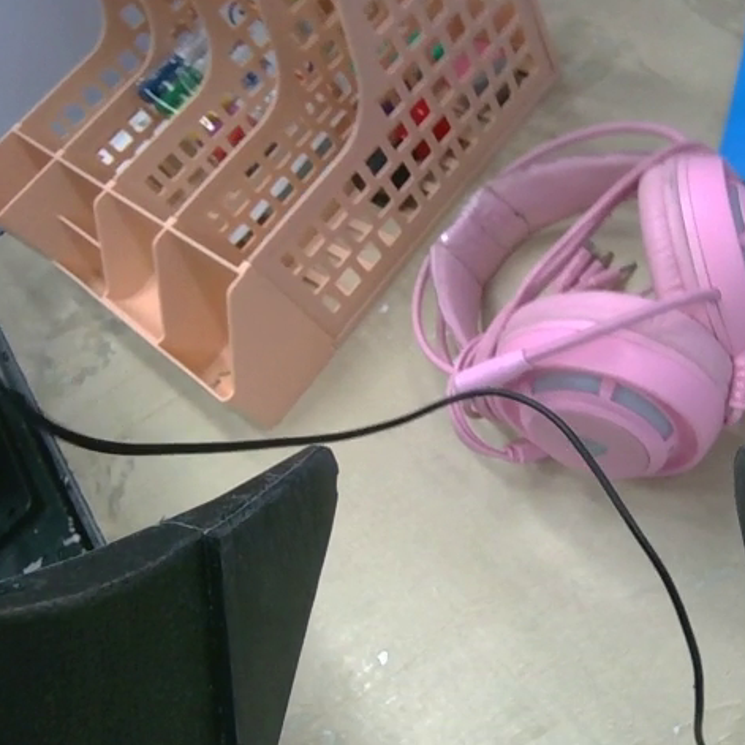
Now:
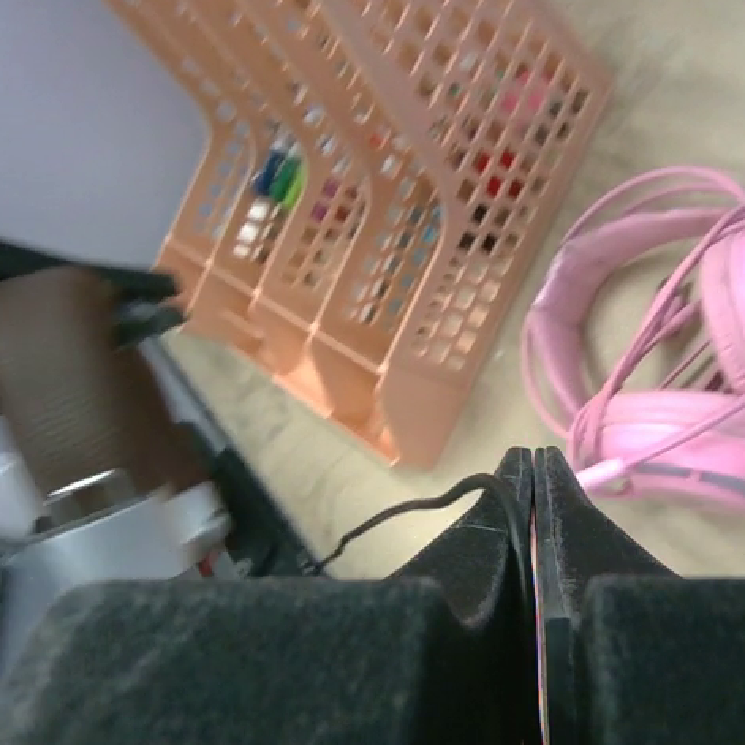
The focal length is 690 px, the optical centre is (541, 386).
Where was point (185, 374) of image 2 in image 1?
out of view
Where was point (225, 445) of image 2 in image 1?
[10, 384]
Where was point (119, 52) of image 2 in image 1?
out of view
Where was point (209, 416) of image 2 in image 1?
[2, 354]
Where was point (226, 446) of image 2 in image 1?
[12, 386]
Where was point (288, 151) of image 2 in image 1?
[194, 62]
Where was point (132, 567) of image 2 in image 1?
out of view
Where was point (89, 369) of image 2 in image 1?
moved
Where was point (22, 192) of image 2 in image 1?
out of view
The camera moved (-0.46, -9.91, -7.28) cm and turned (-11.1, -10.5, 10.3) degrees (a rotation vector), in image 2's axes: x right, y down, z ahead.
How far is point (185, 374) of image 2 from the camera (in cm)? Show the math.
In image 1: out of view, so can't triangulate
Estimated depth: about 71.9 cm
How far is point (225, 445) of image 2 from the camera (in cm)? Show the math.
In image 1: (10, 384)
Lens distortion: too large to triangulate
Estimated depth: about 65.9 cm
